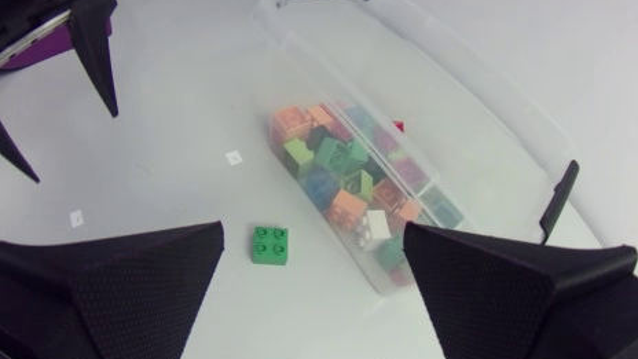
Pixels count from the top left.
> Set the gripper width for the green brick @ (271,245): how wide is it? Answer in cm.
3.4 cm
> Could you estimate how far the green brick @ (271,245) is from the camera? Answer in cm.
27.5 cm
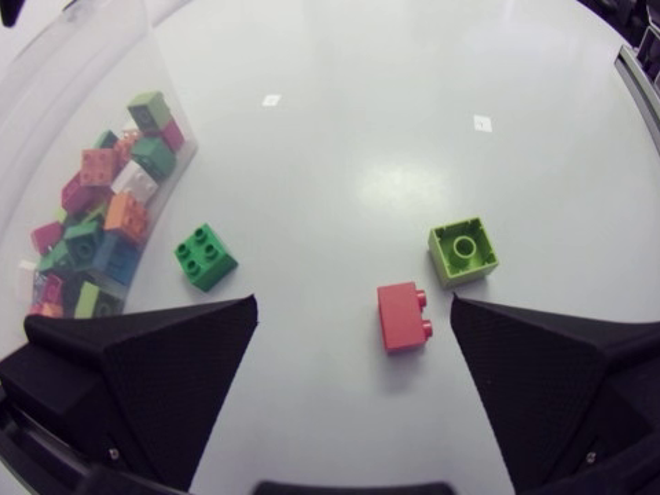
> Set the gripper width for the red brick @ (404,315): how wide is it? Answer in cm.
2.1 cm
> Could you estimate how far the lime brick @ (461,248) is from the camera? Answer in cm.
17.7 cm
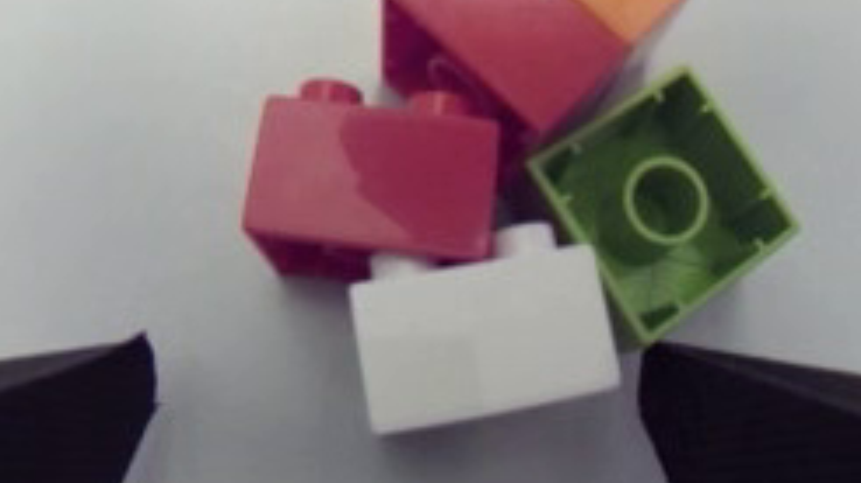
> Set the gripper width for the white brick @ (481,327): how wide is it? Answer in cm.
1.9 cm
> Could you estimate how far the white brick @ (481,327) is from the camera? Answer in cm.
9.6 cm
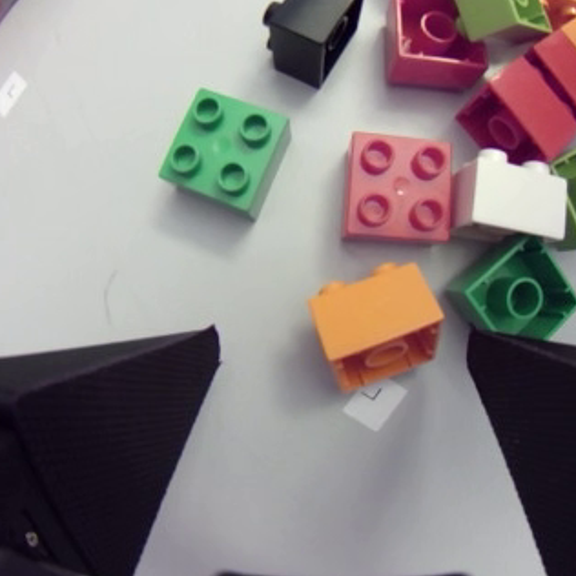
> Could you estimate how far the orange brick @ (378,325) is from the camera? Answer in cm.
10.2 cm
